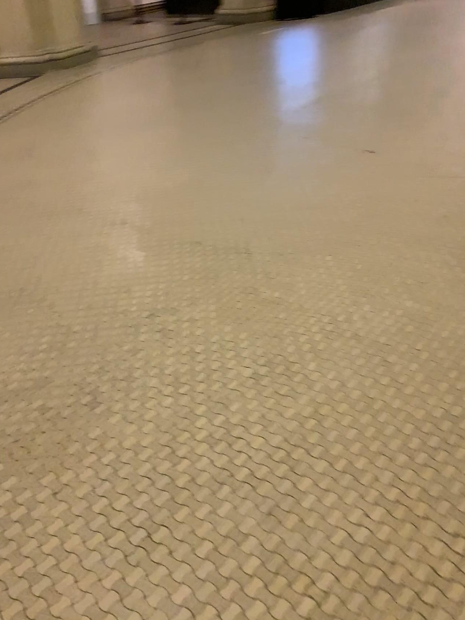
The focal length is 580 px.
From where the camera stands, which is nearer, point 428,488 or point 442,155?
point 428,488

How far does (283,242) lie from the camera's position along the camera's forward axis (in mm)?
2843

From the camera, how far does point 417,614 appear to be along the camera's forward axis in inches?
50.1

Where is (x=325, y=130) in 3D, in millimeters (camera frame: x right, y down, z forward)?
(701, -1362, 4370)

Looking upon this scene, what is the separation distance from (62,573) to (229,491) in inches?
18.1

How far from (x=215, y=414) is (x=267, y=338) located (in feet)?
1.44

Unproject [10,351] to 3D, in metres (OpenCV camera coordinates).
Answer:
(-0.86, 0.16, 2.22)

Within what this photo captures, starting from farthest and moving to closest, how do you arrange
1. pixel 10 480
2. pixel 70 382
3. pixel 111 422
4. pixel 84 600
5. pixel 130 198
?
1. pixel 130 198
2. pixel 70 382
3. pixel 111 422
4. pixel 10 480
5. pixel 84 600

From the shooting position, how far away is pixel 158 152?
4.21m

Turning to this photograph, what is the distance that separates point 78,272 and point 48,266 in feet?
0.61

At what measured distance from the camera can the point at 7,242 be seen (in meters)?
3.11

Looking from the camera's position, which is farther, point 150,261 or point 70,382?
point 150,261

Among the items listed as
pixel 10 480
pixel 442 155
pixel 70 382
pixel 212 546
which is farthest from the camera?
pixel 442 155

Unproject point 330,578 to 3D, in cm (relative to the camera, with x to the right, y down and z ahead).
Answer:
(22, 62, 135)

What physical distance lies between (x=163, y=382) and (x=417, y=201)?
1874mm

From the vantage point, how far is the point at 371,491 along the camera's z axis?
1.55 m

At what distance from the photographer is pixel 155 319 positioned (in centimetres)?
234

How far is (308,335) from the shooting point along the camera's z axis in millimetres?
2160

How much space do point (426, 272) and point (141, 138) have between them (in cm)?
284

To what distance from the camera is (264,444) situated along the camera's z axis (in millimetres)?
1717

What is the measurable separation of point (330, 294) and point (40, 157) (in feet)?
9.64

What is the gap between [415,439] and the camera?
5.57ft

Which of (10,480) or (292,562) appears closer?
(292,562)
